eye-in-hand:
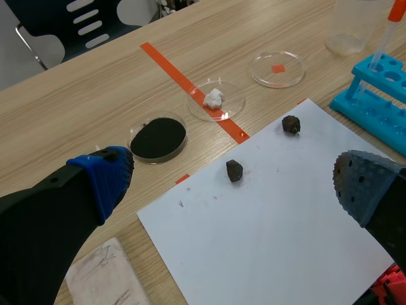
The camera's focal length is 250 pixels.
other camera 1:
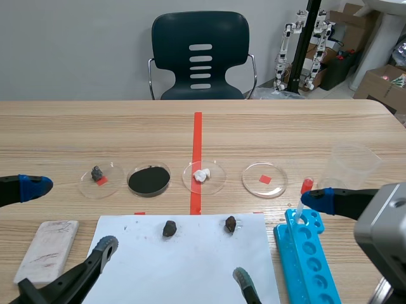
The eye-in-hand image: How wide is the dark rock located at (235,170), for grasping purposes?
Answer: 1.9 cm
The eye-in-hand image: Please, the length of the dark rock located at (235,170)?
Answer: 2.8 cm
